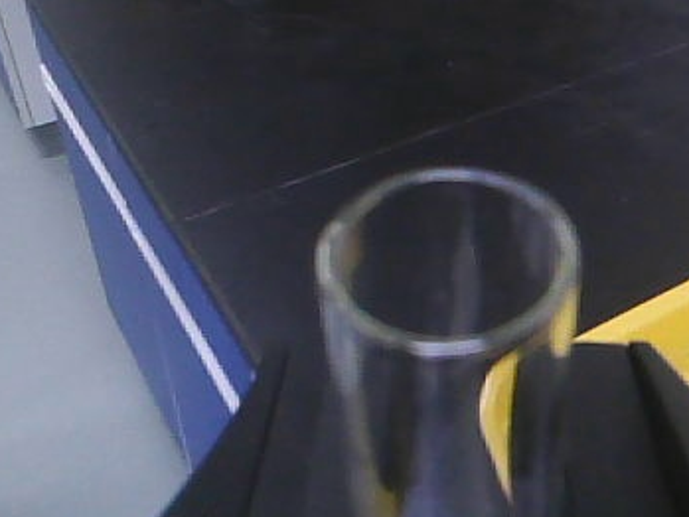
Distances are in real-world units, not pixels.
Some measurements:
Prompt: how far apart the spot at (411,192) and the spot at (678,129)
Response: ~73 centimetres

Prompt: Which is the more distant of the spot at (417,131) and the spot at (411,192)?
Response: the spot at (417,131)

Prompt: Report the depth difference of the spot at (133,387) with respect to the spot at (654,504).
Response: ~155 centimetres

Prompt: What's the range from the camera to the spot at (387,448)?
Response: ~9 centimetres

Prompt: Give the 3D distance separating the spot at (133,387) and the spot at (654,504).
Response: ~160 centimetres

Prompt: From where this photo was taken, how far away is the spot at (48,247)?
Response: ~196 centimetres

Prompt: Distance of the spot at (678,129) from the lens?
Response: ~78 centimetres

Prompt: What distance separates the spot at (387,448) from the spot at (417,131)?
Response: ~72 centimetres

